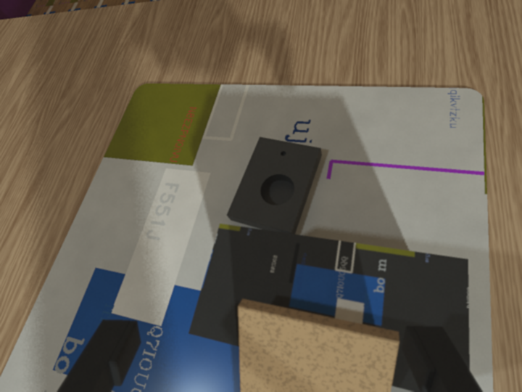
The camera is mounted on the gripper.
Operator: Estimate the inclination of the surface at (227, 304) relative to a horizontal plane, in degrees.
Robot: 0
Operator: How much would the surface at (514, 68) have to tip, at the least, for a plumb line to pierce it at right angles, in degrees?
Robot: 0
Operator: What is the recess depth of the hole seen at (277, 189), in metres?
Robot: 0.01
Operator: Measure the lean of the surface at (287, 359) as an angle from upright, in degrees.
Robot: 46
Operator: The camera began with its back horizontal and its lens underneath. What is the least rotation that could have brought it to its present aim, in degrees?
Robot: 29
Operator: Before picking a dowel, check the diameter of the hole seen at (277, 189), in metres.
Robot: 0.03
